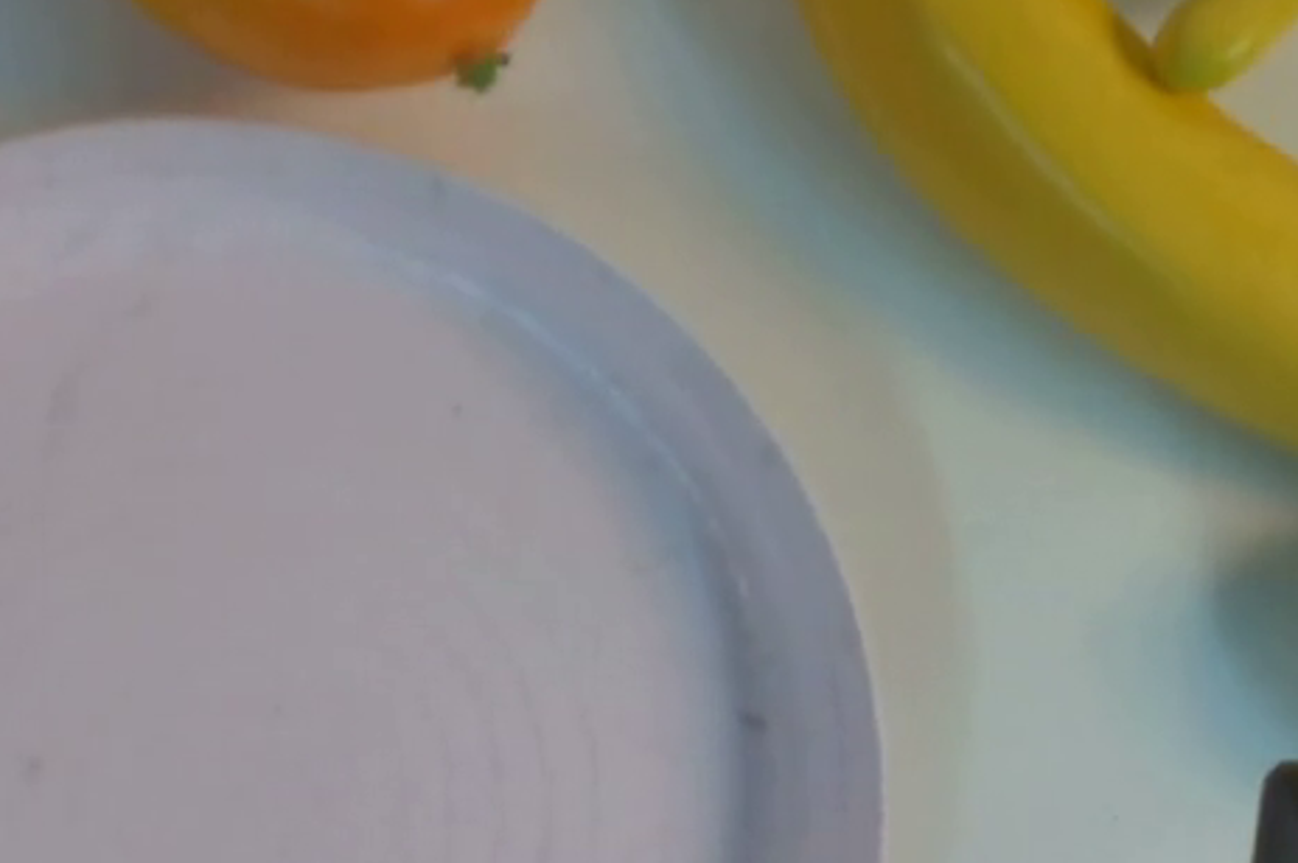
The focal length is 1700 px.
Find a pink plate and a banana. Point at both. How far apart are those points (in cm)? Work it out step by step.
Pink plate: pixel (371, 743), depth ≈ 25.4 cm
Banana: pixel (1142, 217), depth ≈ 25.4 cm
Offset across the image ≈ 13.9 cm
Depth offset = 25.4 - 25.4 = 0.0 cm
Distance = √(offset across the image² + depth offset²) = √(13.9² + 0.0²) = 13.9 cm
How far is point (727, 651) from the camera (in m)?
0.267
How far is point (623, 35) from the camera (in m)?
0.275
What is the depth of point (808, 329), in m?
0.278
